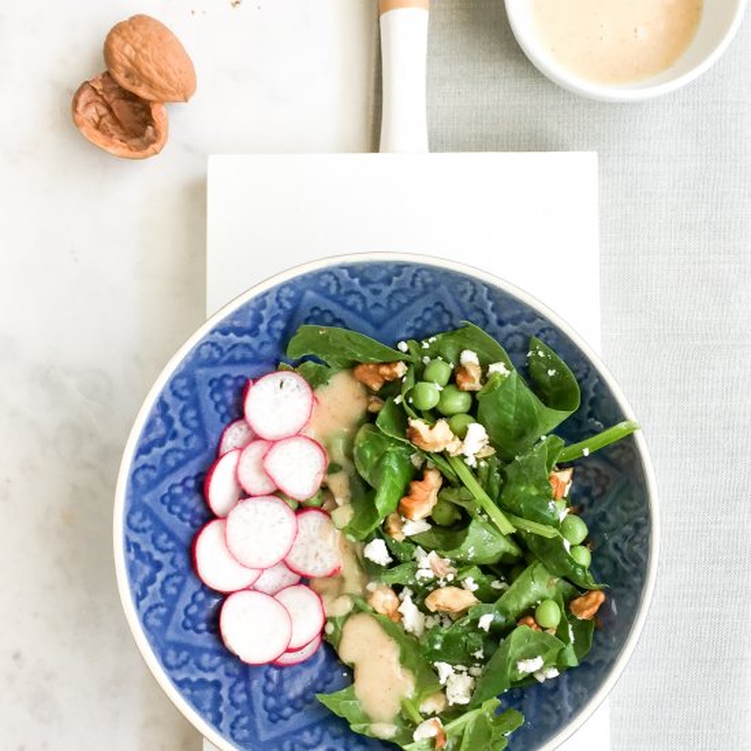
please estimate depth for the feta cheese crumble near x=411, y=615
I need it in metres.
The depth of the feta cheese crumble near x=411, y=615 is 0.566 m.
What distance is the spot at pixel x=683, y=615 from the camera at? I need it in metres.
The camera is separated from the spot at pixel x=683, y=615 by 0.624 m.
What depth does the camera see the spinach leaf near x=339, y=347 at? I need it in metres.
The spinach leaf near x=339, y=347 is at a depth of 0.568 m.
I want to know how far the feta cheese crumble near x=411, y=615 is from the spinach leaf near x=339, y=347. I need it in metres.
The feta cheese crumble near x=411, y=615 and the spinach leaf near x=339, y=347 sit about 0.102 m from each other.
What distance separates the walnut piece near x=119, y=119 from the camera? I need it in metres.
Along the camera's viewing axis, the walnut piece near x=119, y=119 is 0.630 m out.
What's the depth of the sliced radish near x=254, y=627 in this frame? I need it in metres.
The sliced radish near x=254, y=627 appears at a camera distance of 0.563 m.
